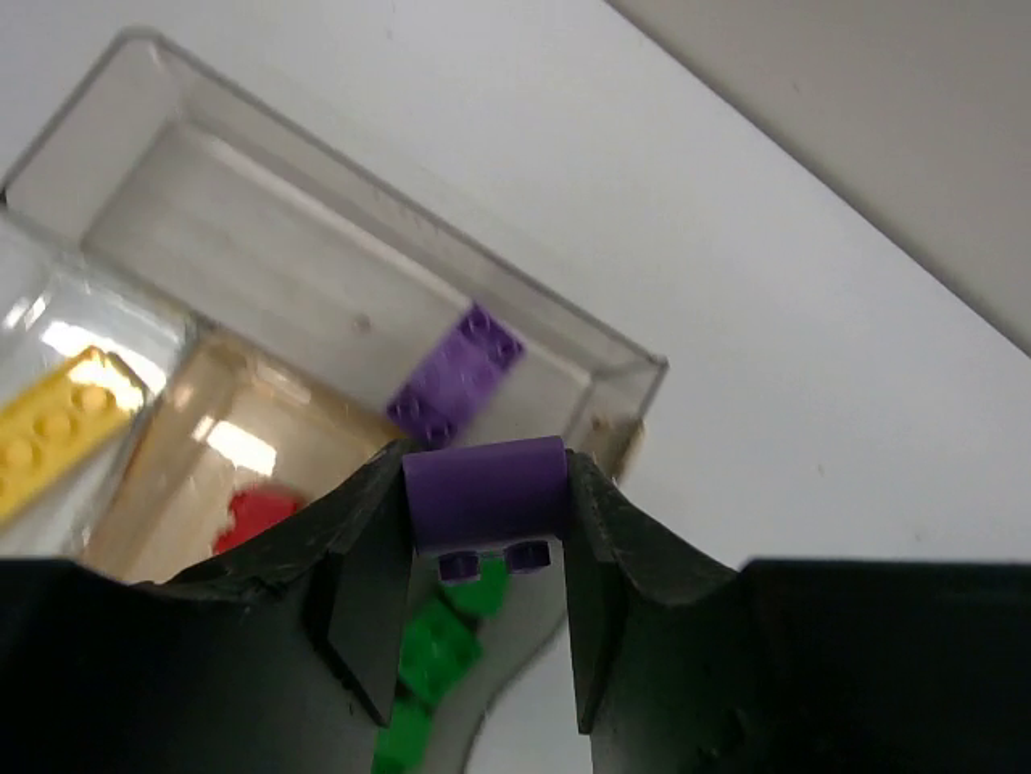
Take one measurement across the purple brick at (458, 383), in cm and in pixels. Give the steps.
Actual span ≈ 3.1 cm
Endpoints: (427, 356), (485, 406)
Span in the image = √((485 − 427)² + (406 − 356)²) = 77 px
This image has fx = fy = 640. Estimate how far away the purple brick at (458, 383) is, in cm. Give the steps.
Distance from the camera = focal length × actual span / span in the image = 640 × 3.1 / 77 = 25.8 cm
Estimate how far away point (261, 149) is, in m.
0.276
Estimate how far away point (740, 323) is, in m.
0.342
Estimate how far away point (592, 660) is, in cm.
8.7
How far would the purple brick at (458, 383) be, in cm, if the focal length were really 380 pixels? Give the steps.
Distance from the camera = focal length × actual span / span in the image = 380 × 3.1 / 77 = 15.3 cm
